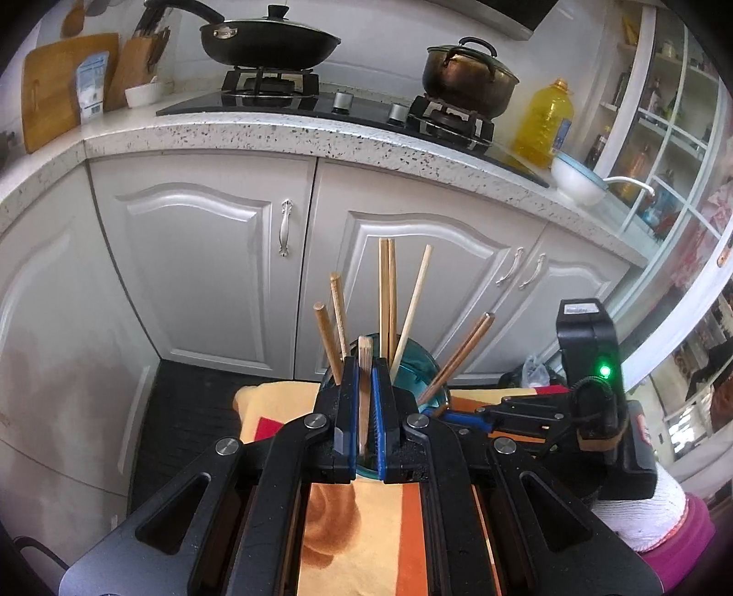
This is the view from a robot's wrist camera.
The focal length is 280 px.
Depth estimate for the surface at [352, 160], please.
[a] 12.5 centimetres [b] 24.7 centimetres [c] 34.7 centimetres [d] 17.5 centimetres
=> c
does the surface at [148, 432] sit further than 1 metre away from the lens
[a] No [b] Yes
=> a
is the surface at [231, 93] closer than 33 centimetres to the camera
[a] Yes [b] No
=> b
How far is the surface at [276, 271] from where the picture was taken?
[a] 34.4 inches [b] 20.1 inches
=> b
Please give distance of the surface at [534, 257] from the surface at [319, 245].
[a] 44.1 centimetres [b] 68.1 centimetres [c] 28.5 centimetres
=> a
